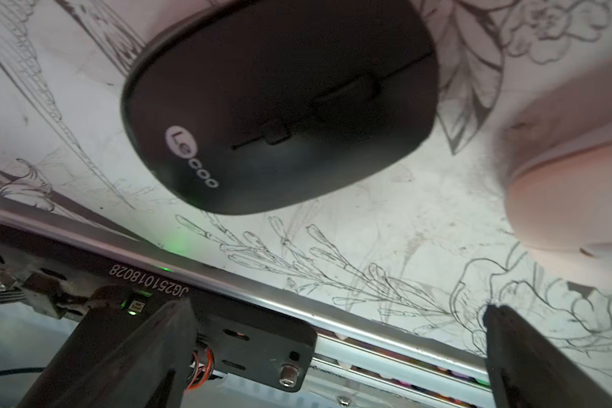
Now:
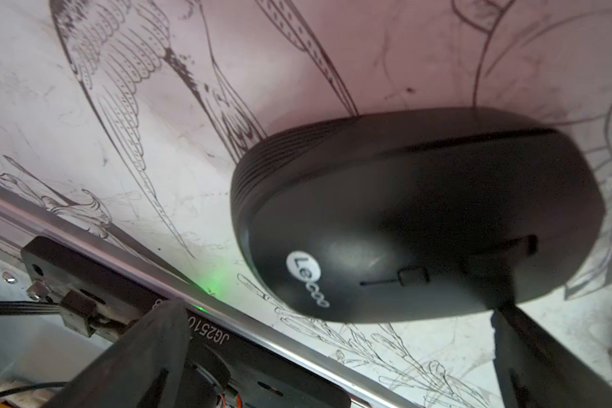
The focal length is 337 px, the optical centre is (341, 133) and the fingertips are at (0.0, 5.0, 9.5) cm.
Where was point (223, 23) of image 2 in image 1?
out of view
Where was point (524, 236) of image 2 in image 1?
[363, 72]
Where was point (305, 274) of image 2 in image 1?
[184, 150]
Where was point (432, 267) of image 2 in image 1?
[288, 117]
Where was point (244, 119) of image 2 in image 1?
[124, 34]
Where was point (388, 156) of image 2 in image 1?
[225, 14]
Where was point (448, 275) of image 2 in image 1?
[306, 124]
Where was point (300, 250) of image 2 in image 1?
[173, 125]
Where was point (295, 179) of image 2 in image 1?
[153, 57]
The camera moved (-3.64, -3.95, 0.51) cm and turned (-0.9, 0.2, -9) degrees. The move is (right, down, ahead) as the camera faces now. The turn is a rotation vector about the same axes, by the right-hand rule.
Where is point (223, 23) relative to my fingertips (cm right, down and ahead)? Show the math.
Match in image 1: out of view, so can't triangulate
Estimated depth ≈ 9.1 cm
Right of the camera ≈ -3.2 cm
Down from the camera ≈ -2.8 cm
From the fingertips = (right, down, depth) - fingertips = (-3.2, -2.8, 9.1) - (0.0, 5.0, 9.5) = (-3.2, -7.8, -0.4) cm
Is that point where the fingertips would close? no
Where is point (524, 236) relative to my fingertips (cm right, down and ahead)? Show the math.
Match in image 1: (363, 72)
Lens distortion: small
Corrected for the turn = (363, 72) rotated by (0.9, -0.2, 9) degrees = (372, 71)
Shift in y = 71 - 236 = -165 px
Pixels from centre = 71 - 133 = -62 px
Depth = (focal length * move down - pixels from centre * move ahead) / shift = (337 * (-3.95) - (-62) * 0.51) / (-165) = (-1331.15 - (-31.62)) / (-165) = -1299.53 / (-165) = 7.9 cm
Right of the camera = (x - centre x) * depth / focal length = (524 - 341) * 7.9 / 337 = 4.3 cm
Down from the camera = (y - centre y) * depth / focal length = (236 - 133) * 7.9 / 337 = 2.4 cm
From the fingertips = (right, down, depth) - fingertips = (4.3, 2.4, 7.9) - (0.0, 5.0, 9.5) = (4.3, -2.6, -1.6) cm
Is that point where the fingertips would close? no
